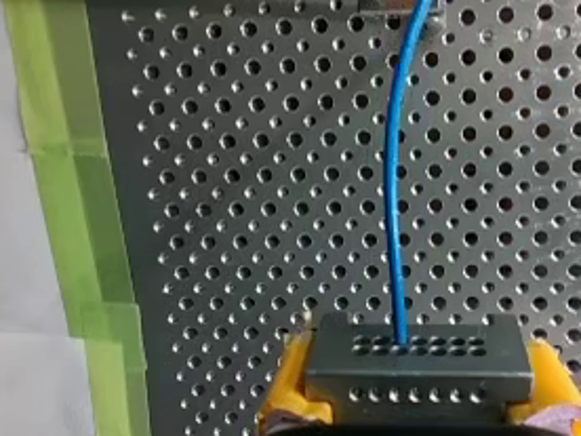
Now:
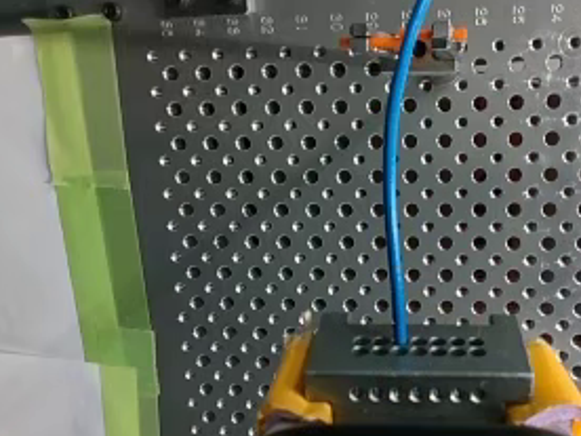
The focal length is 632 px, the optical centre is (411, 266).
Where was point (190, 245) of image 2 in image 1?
[172, 214]
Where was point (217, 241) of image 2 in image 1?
[200, 209]
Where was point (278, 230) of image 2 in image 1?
[263, 197]
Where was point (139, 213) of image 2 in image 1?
[119, 182]
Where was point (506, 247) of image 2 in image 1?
[498, 208]
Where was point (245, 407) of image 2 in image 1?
[235, 379]
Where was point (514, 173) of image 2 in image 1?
[505, 131]
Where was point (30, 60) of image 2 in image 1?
[0, 25]
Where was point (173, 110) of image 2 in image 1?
[150, 73]
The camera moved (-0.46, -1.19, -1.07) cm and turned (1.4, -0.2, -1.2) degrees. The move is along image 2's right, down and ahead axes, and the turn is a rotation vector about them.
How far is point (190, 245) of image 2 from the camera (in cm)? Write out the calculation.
Same point in image 1: (172, 214)
Lens distortion: small
Without the rotation = (172, 214) rotated by (-1.4, 0.2, 1.2) degrees = (176, 225)
Parallax in y = 225 - 245 = -20 px
Pixels from centre = 225 - 266 = -41 px
Depth = (focal length * move down - pixels from centre * move ahead) / parallax = (632 * (-1.19) - (-41) * (-1.07)) / (-20) = (-752.08 - 43.87) / (-20) = -795.95 / (-20) = 39.8 cm
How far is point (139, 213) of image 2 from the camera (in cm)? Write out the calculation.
Same point in image 1: (119, 182)
Lens distortion: small
Without the rotation = (119, 182) rotated by (-1.4, 0.2, 1.2) degrees = (124, 192)
Parallax in y = 192 - 213 = -21 px
Pixels from centre = 192 - 266 = -74 px
Depth = (focal length * move down - pixels from centre * move ahead) / parallax = (632 * (-1.19) - (-74) * (-1.07)) / (-21) = (-752.08 - 79.18) / (-21) = -831.26 / (-21) = 39.6 cm
